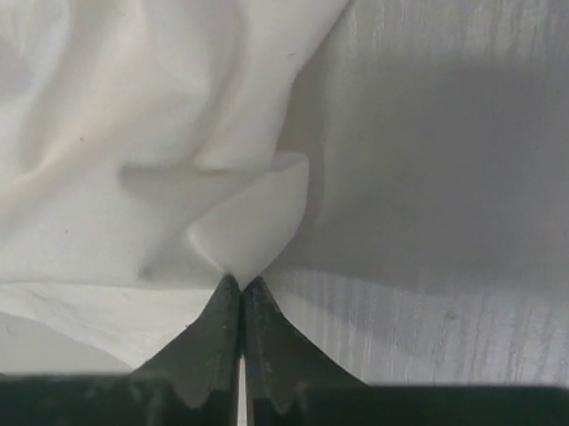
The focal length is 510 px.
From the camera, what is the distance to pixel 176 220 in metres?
0.13

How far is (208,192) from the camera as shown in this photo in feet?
0.42

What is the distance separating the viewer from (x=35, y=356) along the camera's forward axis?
0.26 m

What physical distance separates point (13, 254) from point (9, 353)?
0.576ft

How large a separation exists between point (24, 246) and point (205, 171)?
0.181 ft

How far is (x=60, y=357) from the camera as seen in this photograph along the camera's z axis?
0.25m

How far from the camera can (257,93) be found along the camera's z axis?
11.9cm

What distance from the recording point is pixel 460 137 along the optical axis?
10.9 centimetres

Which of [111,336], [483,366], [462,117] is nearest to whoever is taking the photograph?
[462,117]

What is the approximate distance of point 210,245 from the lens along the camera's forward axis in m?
0.13

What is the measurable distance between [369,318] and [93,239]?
0.08 m

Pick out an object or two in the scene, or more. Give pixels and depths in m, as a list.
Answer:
- shirt (92,103): 0.132 m

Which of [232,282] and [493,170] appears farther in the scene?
[232,282]

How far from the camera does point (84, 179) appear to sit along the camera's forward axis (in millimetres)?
128

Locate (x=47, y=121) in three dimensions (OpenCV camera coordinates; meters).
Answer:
(-0.064, -0.025, 0.133)

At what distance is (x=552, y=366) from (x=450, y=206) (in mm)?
44

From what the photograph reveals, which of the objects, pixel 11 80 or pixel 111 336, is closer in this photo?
pixel 11 80

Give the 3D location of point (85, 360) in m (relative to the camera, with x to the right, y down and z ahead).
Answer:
(-0.094, 0.070, 0.233)
